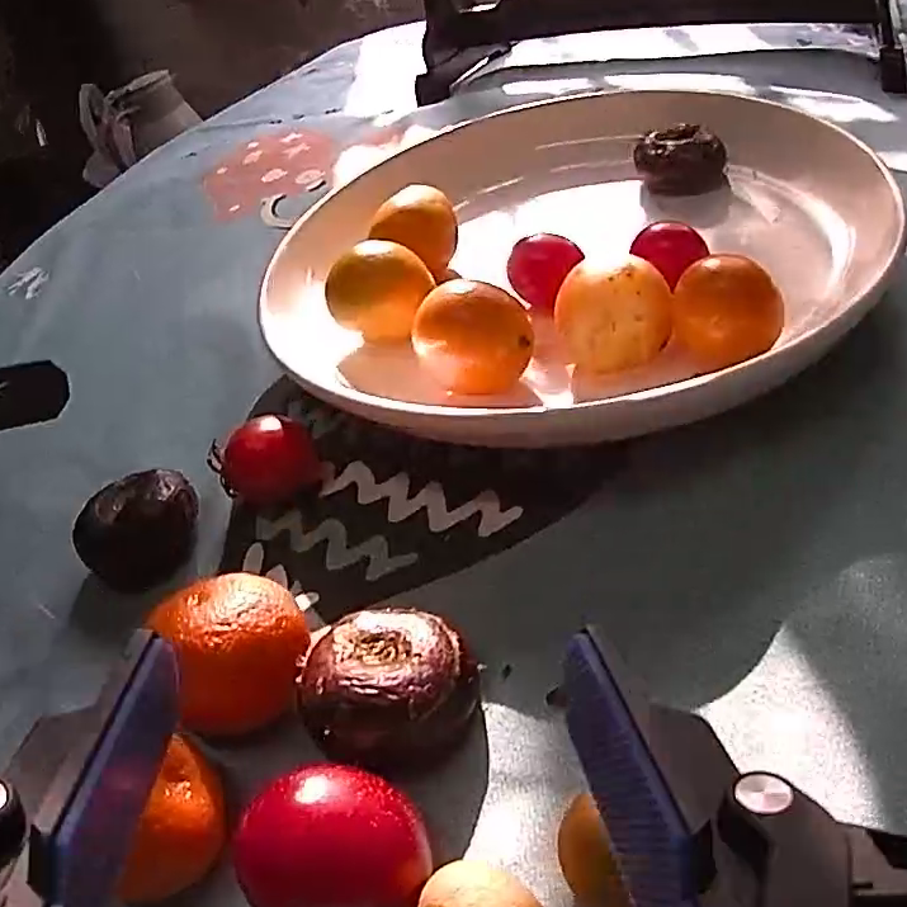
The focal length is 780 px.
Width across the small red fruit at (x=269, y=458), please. Approximately 3.3 cm
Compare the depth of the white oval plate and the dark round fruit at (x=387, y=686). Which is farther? The white oval plate
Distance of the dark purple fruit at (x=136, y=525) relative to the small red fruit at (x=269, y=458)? Approximately 4.9 cm
